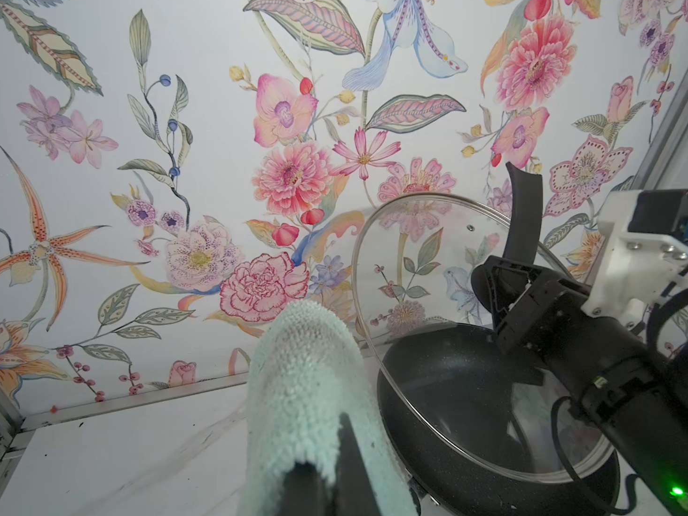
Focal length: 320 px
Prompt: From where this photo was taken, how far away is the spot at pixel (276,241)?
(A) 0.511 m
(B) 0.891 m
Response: (A) 0.511 m

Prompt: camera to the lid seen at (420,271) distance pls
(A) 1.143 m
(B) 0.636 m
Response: (B) 0.636 m

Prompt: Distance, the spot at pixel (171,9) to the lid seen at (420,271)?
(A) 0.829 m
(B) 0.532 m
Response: (B) 0.532 m

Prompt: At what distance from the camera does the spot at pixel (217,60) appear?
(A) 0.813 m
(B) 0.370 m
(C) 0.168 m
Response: (B) 0.370 m

